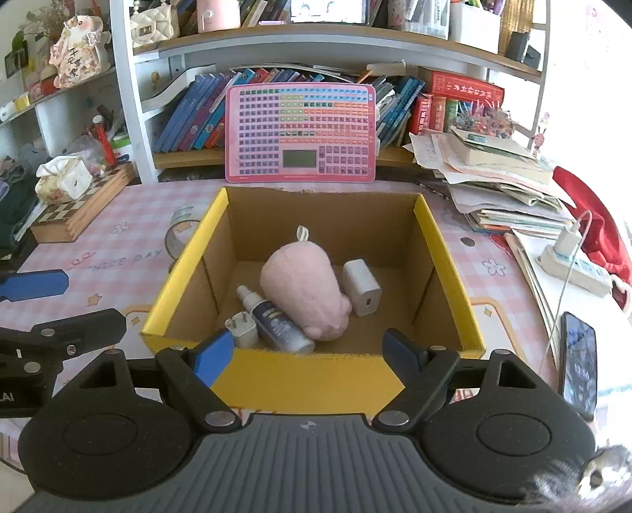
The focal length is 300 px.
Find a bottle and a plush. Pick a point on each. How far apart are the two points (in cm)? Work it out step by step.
Bottle: pixel (277, 326), depth ≈ 29.0 cm
Plush: pixel (299, 280), depth ≈ 28.4 cm
Difference across the image ≈ 5.2 cm
Depth difference = 29.0 − 28.4 = 0.6 cm
Total distance = √(difference across the image² + depth difference²) = √(5.2² + 0.6²) = 5.2 cm
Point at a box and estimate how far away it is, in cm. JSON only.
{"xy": [389, 230], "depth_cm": 35.6}
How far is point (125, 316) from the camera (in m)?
0.334
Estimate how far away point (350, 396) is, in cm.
21.4
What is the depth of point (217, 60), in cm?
66.0
